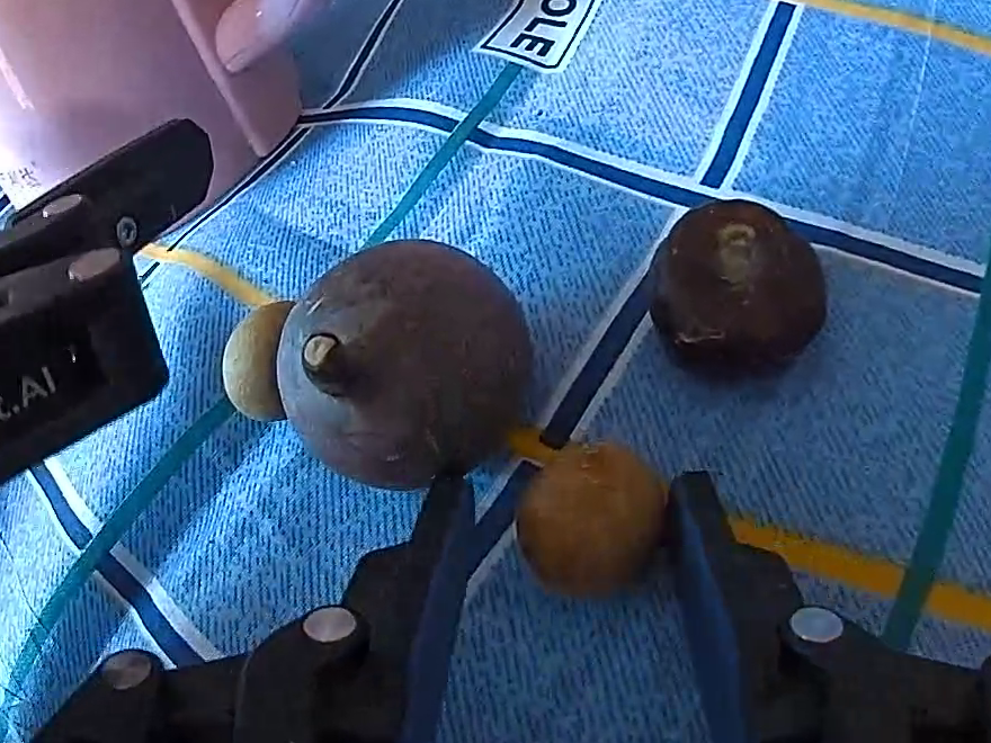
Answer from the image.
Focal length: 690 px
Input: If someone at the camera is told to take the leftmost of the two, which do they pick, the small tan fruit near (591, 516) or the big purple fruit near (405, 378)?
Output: The big purple fruit
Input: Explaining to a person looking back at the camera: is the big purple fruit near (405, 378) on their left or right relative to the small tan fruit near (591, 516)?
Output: Right
